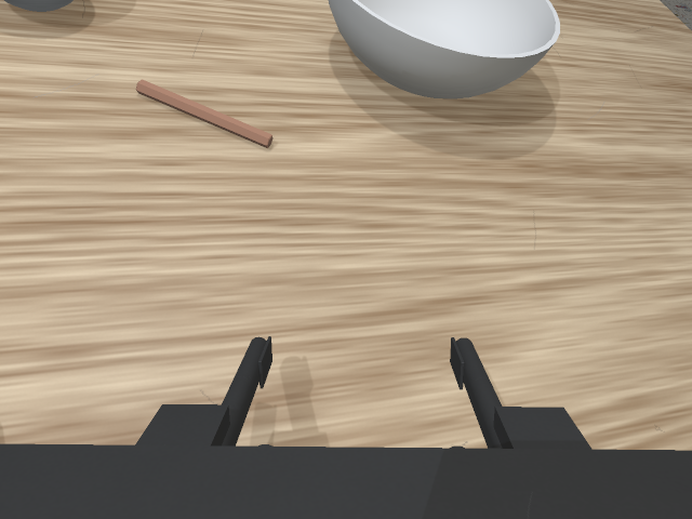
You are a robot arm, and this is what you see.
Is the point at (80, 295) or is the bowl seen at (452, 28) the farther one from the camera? The bowl seen at (452, 28), it's more distant.
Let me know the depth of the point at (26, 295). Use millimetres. Approximately 194 mm.
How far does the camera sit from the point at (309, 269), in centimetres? About 23.0 cm.
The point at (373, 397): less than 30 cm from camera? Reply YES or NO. YES
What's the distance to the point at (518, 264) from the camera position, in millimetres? Maybe 262 mm.
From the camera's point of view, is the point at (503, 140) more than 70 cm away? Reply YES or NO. NO
